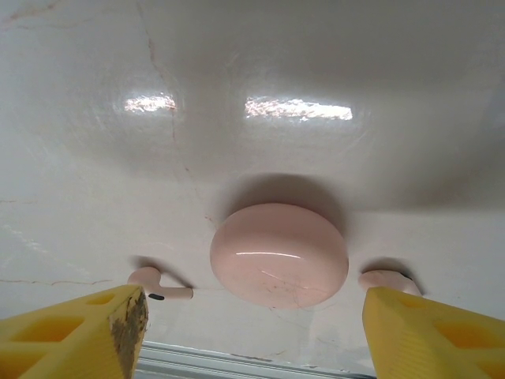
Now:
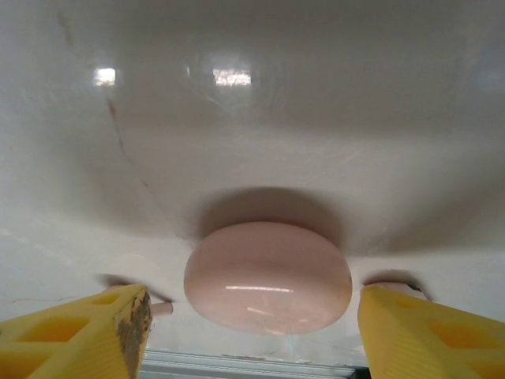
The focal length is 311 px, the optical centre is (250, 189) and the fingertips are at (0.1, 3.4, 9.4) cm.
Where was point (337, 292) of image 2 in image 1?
[336, 263]
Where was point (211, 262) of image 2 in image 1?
[235, 232]
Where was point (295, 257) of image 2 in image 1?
[303, 229]
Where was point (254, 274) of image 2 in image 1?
[269, 240]
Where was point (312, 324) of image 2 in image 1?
[315, 294]
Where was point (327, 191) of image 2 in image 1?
[332, 178]
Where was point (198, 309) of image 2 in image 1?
[220, 276]
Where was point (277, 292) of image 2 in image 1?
[287, 257]
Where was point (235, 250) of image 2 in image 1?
[255, 221]
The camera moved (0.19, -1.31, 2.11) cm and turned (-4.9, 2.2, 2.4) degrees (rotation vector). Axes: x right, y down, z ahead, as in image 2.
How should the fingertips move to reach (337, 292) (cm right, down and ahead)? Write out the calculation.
Match in image 1: (336, 263)
Lens distortion: small
Corrected for the turn = (336, 263) rotated by (4.9, -2.2, -2.4) degrees = (324, 232)
Disparity in y = 232 - 292 = -60 px
Pixels from centre = 232 - 189 = 43 px
Depth = (focal length · move down - pixels from centre · move ahead) / disparity = (311 · (-1.31) - 43 · 2.11) / (-60) = (-407.41 - 90.73) / (-60) = -498.14 / (-60) = 8.3 cm
Right of the camera = (x - centre x) · depth / focal length = (337 - 250) · 8.3 / 311 = 2.3 cm
Down from the camera = (y - centre y) · depth / focal length = (292 - 189) · 8.3 / 311 = 2.7 cm
From the fingertips = (right, down, depth) - fingertips = (2.3, 2.7, 8.3) - (0.1, 3.4, 9.4) = (2.2, -0.7, -1.1) cm
Is that point where the fingertips would close? maybe
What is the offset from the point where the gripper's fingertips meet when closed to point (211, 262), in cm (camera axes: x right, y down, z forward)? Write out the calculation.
Match in image 1: (235, 232)
Lens distortion: small
Corrected for the turn = (235, 232) rotated by (4.9, -2.2, -2.4) degrees = (224, 206)
Disparity in y = 206 - 262 = -56 px
Pixels from centre = 206 - 189 = 17 px
Depth = (focal length · move down - pixels from centre · move ahead) / disparity = (311 · (-1.31) - 17 · 2.11) / (-56) = (-407.41 - 35.87) / (-56) = -443.28 / (-56) = 7.9 cm
Right of the camera = (x - centre x) · depth / focal length = (211 - 250) · 7.9 / 311 = -1.0 cm
Down from the camera = (y - centre y) · depth / focal length = (262 - 189) · 7.9 / 311 = 1.9 cm
From the fingertips = (right, down, depth) - fingertips = (-1.0, 1.9, 7.9) - (0.1, 3.4, 9.4) = (-1.1, -1.5, -1.5) cm
Is that point where the fingertips would close? no
